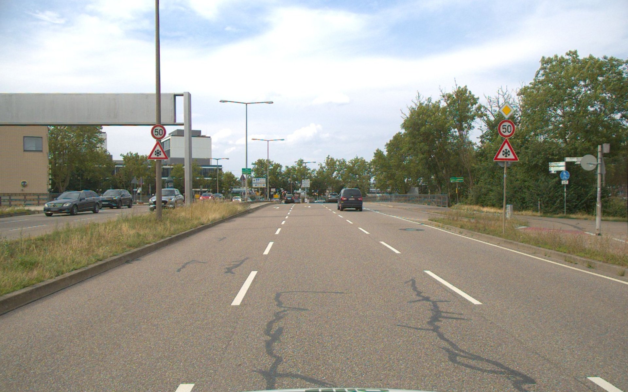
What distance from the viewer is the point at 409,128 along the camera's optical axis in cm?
4528

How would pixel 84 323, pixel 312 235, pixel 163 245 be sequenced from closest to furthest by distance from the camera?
pixel 84 323
pixel 163 245
pixel 312 235

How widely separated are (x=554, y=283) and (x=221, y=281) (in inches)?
223

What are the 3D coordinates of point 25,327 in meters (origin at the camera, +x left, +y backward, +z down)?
(3.34, -5.99, 1.46)

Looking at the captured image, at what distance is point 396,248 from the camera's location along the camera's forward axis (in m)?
14.2

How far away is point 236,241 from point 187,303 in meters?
9.41

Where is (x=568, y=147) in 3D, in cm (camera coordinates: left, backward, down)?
(-1618, -3427, -278)

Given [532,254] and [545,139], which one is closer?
[532,254]

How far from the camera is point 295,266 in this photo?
1086 centimetres

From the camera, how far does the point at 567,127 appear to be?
3673cm

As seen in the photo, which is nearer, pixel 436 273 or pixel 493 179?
pixel 436 273

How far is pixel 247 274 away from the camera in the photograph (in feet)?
31.9

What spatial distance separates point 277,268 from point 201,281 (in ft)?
5.99

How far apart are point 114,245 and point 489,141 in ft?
121

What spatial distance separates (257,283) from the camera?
8.77m

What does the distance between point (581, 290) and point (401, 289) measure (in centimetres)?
282

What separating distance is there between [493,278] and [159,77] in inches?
647

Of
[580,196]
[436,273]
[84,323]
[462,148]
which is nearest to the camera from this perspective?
[84,323]

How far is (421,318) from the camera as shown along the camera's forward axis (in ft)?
20.9

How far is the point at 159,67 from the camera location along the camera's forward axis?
21360 millimetres

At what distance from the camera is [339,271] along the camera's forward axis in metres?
10.2

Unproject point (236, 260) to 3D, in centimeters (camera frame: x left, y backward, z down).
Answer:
(188, -1199, 146)

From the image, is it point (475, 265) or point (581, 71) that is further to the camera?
point (581, 71)
